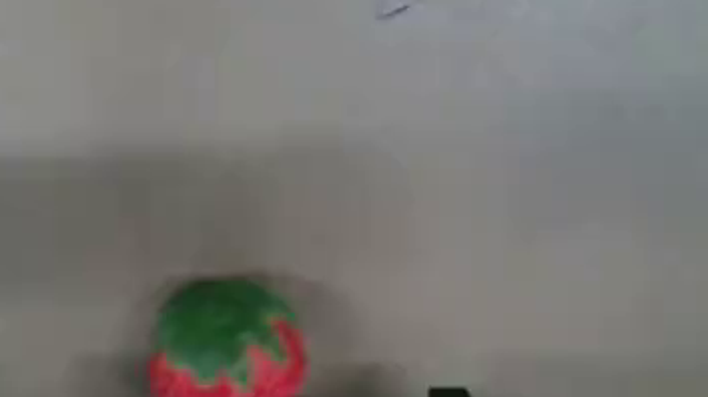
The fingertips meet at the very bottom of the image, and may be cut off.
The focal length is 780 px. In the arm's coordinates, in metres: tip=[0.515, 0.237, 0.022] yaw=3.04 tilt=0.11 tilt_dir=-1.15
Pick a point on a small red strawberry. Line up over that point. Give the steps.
Small red strawberry: pixel (227, 369)
Spot straight below the gripper: (206, 395)
Error right in the image ≈ 0.004 m
Error up in the image ≈ 0.007 m
Image right, in the arm's axes = (cos(yaw), sin(yaw)) = (cos(3.04), sin(3.04)) = (-0.995, 0.101)
Image up, in the arm's axes = (-sin(yaw), cos(yaw)) = (-0.101, -0.995)
Move = error right * image right + error up * image up = 0.004 * (-0.995, 0.101) + 0.007 * (-0.101, -0.995) = (-0.005, -0.007) m
Goal = tip + move = (0.515, 0.237) + (-0.005, -0.007) = (0.510, 0.230) m
Length of the move = sqrt((-0.005)^2 + (-0.007)^2) = 0.009 m
Lined up before the move (within 0.02 m)? 0.009 < 0.02, so yes
